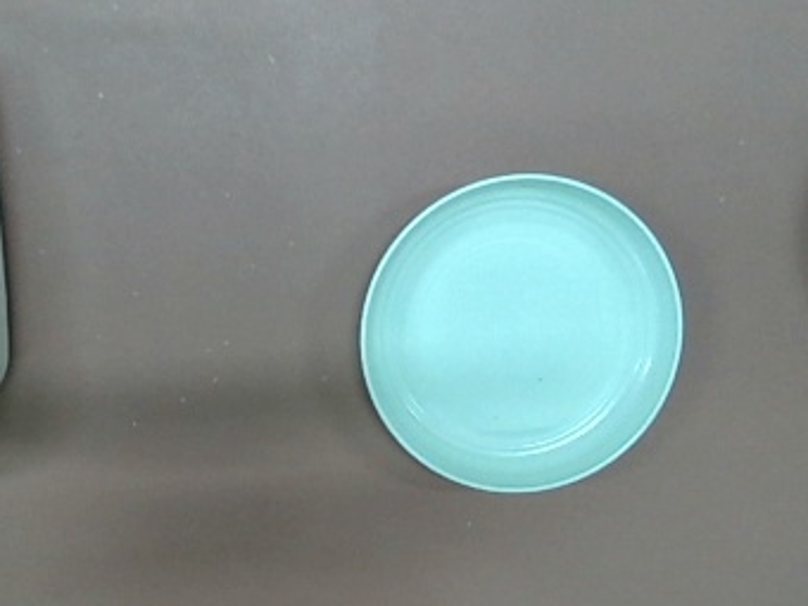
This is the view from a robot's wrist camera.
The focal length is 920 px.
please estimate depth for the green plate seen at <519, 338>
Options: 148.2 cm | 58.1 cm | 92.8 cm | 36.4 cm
58.1 cm
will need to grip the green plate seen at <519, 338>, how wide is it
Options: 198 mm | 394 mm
198 mm
